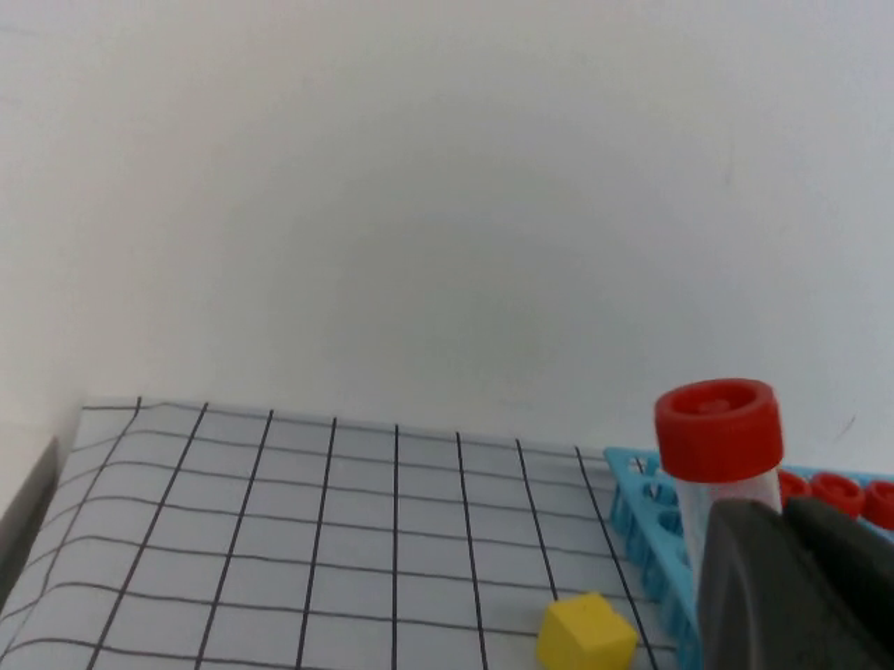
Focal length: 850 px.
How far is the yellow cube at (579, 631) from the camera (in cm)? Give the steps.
True size ≈ 5.3 cm
Opposite edges: (539, 631), (637, 631)
Size in pixels = 637 - 539 = 98 px
Distance from the camera = focal length × true size / size in pixels = 850 × 5.3 / 98 = 46.0 cm
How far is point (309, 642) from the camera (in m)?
0.467
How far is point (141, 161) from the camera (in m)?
0.604
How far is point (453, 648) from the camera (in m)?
0.483
